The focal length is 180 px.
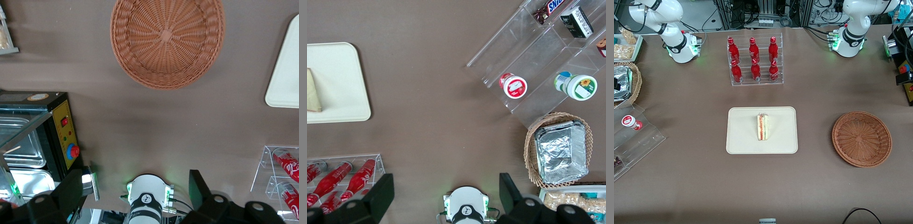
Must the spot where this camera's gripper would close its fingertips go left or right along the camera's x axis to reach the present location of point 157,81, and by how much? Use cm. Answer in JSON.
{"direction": "right", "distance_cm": 3.1}

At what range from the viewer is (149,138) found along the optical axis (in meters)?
0.674

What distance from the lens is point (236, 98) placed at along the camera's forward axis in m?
0.579

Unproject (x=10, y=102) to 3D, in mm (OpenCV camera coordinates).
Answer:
(-420, -36, 537)

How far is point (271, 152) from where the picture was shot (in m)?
0.653

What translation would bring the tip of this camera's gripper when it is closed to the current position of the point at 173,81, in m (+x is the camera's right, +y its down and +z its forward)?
(0.079, -0.150, 0.373)

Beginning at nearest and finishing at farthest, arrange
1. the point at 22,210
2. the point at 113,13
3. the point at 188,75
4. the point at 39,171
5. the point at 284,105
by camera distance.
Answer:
the point at 22,210 < the point at 113,13 < the point at 188,75 < the point at 284,105 < the point at 39,171

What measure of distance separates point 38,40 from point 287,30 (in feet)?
2.345

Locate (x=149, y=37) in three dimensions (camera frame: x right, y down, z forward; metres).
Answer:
(-0.002, -0.220, 0.514)

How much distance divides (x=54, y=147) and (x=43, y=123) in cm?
9.6

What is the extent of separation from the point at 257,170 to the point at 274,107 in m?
0.265

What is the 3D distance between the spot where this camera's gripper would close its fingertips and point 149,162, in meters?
0.580

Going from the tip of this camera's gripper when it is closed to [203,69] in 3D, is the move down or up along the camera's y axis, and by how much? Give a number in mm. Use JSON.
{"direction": "up", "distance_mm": 178}

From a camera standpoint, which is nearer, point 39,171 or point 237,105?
point 237,105

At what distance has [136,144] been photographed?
693mm

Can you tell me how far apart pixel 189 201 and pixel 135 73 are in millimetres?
618

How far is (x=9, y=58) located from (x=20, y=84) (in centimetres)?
8.8

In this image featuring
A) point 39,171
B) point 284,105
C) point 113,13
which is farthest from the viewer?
point 39,171

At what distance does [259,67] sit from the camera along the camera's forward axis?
0.532 m

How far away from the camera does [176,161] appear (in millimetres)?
711

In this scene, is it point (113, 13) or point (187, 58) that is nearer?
point (113, 13)

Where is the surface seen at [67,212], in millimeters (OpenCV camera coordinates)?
(-56, 66, 121)

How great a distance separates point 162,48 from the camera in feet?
1.718

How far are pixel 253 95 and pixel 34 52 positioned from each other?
70.7cm

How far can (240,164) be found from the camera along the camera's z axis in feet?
2.266

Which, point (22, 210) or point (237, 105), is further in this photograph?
point (237, 105)

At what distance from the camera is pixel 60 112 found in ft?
1.907
